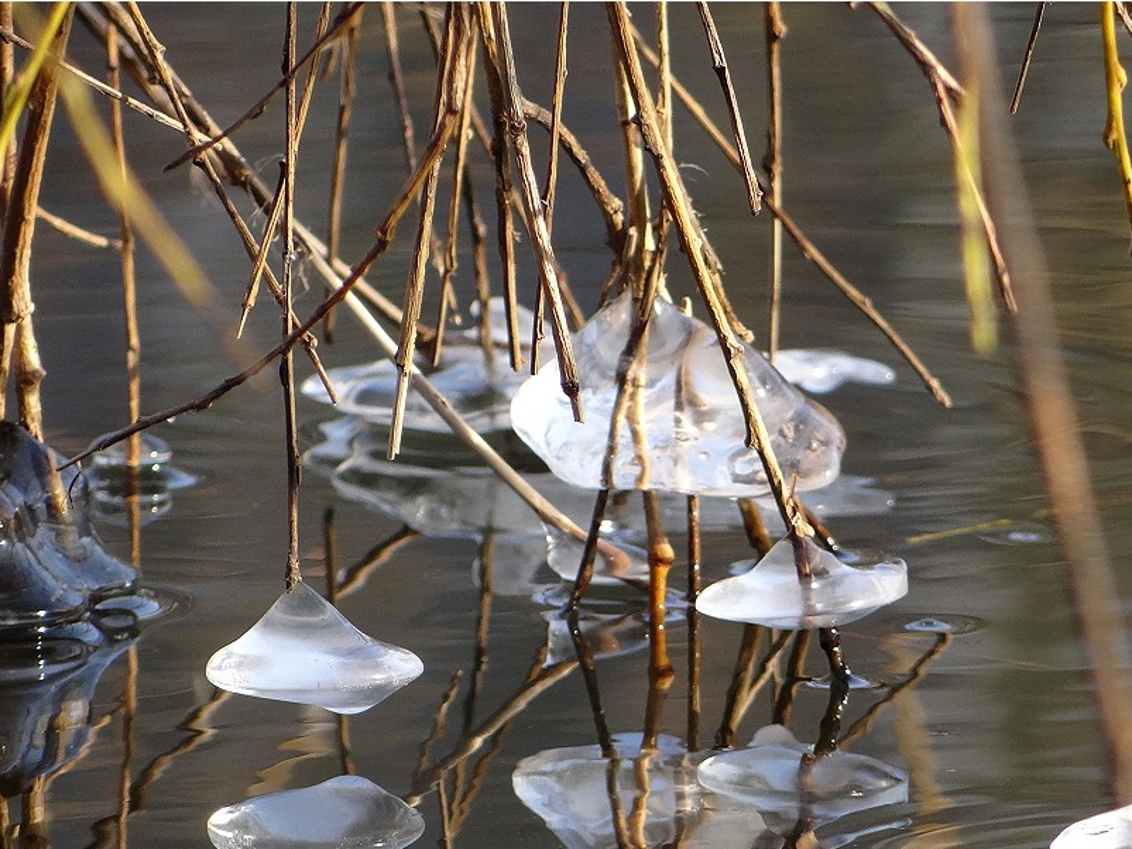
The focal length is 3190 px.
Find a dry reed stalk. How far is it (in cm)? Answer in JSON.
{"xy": [332, 274], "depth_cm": 83.9}
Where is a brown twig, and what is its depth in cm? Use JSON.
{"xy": [819, 255], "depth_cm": 86.2}
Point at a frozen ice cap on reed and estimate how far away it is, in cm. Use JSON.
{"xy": [672, 413], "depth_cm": 80.9}
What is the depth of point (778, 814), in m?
0.715
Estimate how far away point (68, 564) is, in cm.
85.1
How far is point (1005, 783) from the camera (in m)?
0.724
